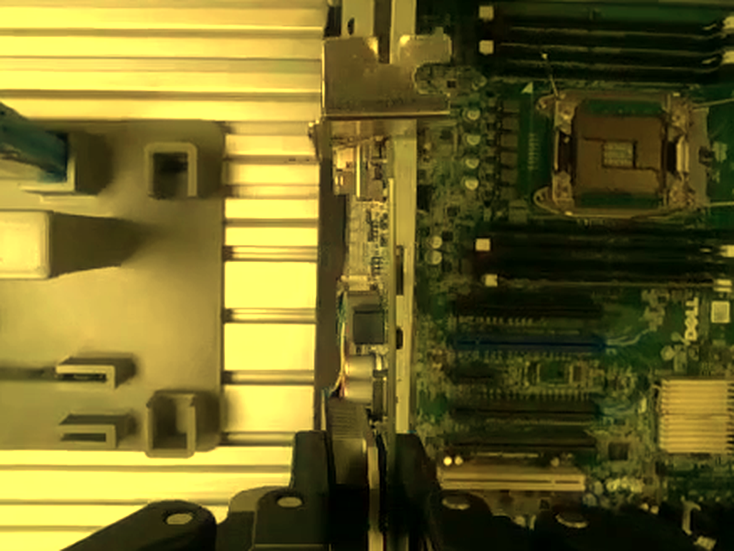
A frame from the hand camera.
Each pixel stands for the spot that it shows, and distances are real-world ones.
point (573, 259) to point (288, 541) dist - 34.6 cm
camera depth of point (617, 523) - 10.5 cm
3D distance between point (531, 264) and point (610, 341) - 6.9 cm
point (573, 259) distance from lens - 41.0 cm
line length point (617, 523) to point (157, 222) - 35.0 cm
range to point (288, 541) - 9.5 cm
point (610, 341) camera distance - 41.8 cm
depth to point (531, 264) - 40.7 cm
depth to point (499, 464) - 41.4 cm
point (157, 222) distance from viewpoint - 40.3 cm
